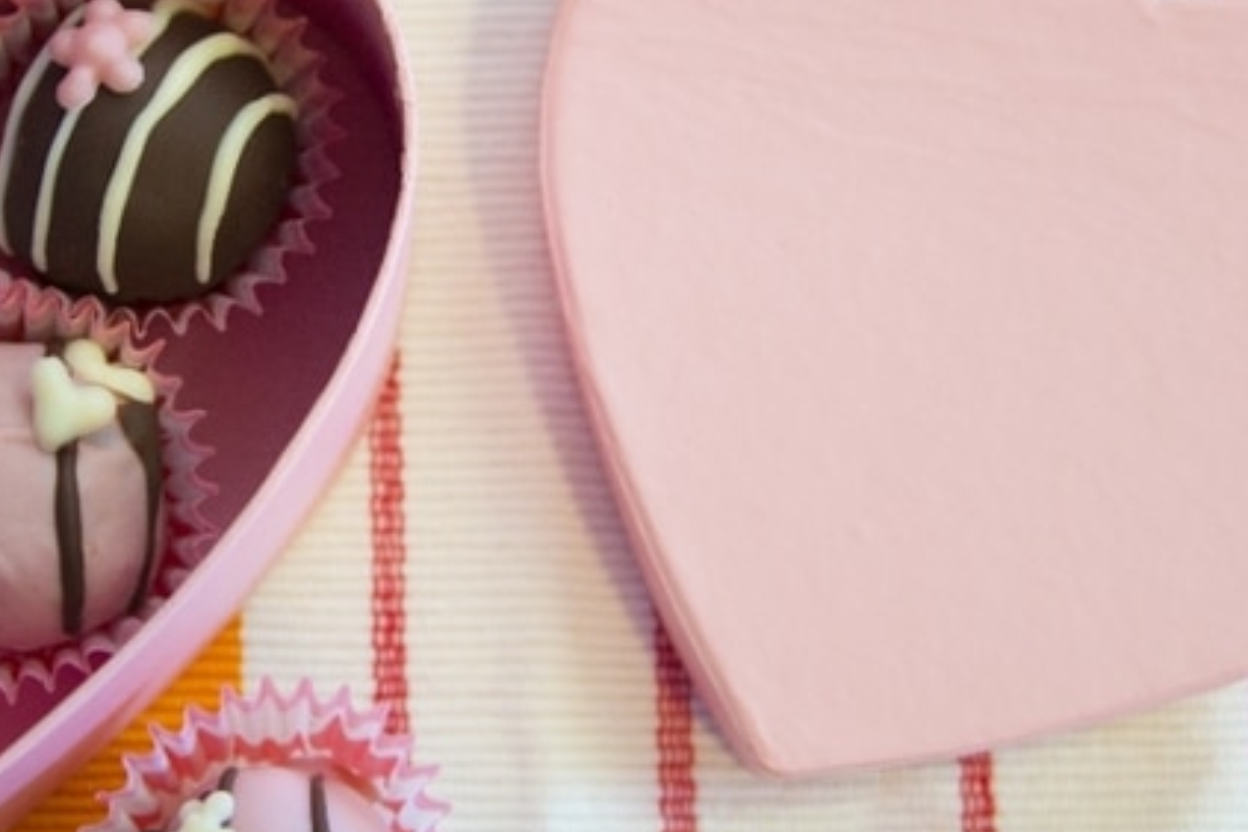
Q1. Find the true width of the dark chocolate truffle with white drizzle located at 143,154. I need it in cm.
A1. 2.9 cm

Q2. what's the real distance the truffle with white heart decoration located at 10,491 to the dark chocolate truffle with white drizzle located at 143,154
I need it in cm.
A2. 3.6 cm

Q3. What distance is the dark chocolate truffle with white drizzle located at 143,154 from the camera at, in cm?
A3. 33.4 cm

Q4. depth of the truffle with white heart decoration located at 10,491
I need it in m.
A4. 0.327 m

